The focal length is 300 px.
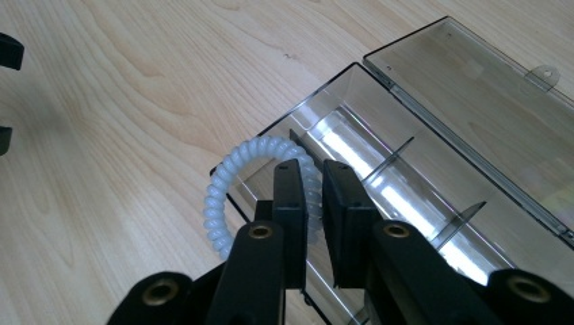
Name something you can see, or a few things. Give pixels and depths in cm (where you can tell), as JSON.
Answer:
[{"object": "clear plastic compartment box", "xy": [475, 114]}, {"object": "light wooden table", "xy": [123, 81], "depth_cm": 25.8}]

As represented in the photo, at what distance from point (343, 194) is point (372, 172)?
0.479 feet

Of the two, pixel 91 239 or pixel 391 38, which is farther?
pixel 391 38

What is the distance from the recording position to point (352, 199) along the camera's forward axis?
0.075 metres

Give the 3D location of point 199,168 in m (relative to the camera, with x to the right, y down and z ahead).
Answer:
(-0.067, 0.005, 0.226)

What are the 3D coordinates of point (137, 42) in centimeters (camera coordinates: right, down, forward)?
(-13.9, -11.1, 27.2)

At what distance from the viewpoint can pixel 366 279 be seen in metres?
0.073

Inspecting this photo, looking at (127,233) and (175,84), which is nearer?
(127,233)

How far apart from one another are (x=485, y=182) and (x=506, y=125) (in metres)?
0.086

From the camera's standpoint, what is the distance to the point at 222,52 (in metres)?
0.264

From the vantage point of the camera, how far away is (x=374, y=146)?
224mm

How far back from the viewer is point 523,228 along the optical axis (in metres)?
0.177

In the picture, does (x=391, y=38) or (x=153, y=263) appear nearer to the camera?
(x=153, y=263)

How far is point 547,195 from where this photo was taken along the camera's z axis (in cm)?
20.7

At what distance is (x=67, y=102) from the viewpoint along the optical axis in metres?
0.253

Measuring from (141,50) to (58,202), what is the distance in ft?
0.481

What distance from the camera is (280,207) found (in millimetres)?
73

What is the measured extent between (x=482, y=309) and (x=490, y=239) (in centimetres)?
18.5
